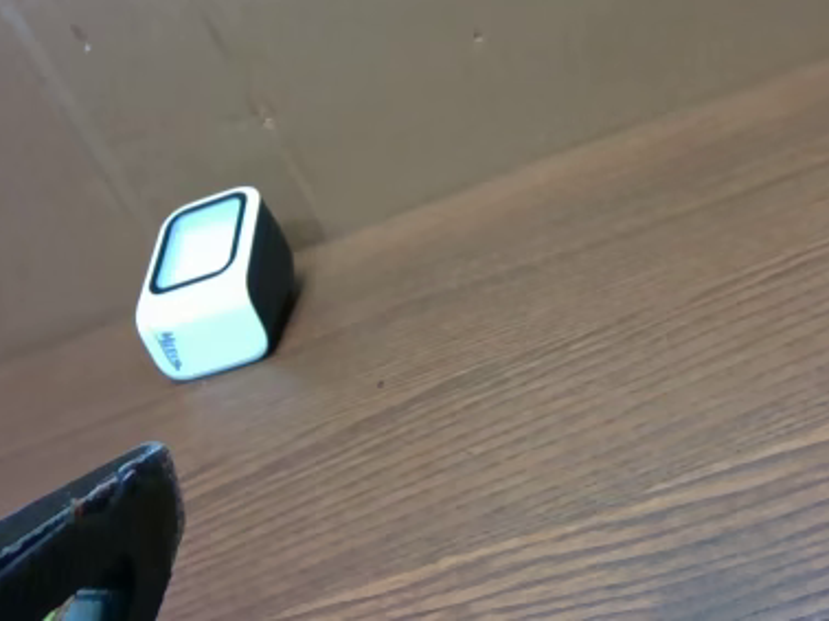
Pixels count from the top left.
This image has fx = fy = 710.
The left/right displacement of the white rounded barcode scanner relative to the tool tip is 213 mm left.
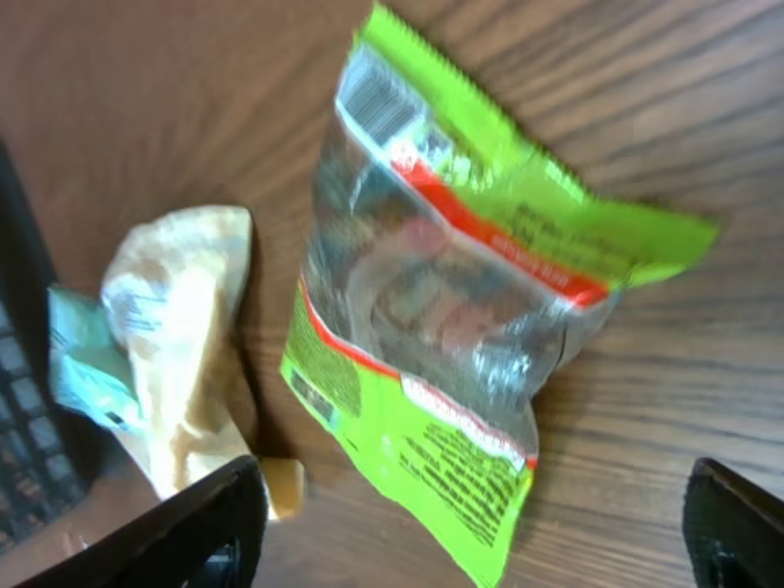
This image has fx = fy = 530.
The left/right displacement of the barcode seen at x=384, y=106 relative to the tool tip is 30 mm left.
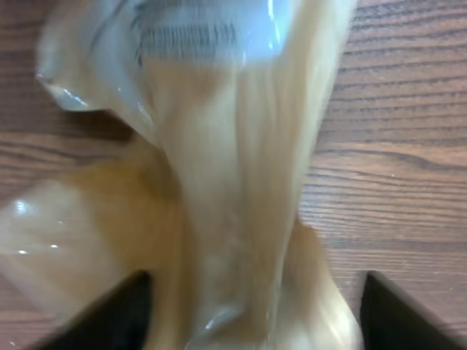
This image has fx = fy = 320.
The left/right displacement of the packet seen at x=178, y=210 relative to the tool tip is 40 mm left.
